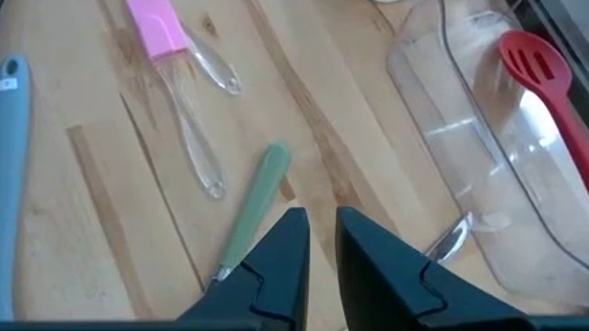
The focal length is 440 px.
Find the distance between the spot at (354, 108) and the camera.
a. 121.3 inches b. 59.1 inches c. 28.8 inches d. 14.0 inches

d. 14.0 inches

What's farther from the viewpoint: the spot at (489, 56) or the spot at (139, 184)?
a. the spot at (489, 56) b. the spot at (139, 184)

a. the spot at (489, 56)

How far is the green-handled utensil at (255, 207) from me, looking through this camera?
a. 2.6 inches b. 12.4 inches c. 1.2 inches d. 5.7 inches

b. 12.4 inches

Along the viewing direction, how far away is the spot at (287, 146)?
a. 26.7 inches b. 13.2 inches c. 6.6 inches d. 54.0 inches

b. 13.2 inches

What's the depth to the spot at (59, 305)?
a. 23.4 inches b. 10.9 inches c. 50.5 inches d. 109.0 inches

b. 10.9 inches

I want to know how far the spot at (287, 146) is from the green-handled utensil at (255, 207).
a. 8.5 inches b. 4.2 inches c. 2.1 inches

c. 2.1 inches

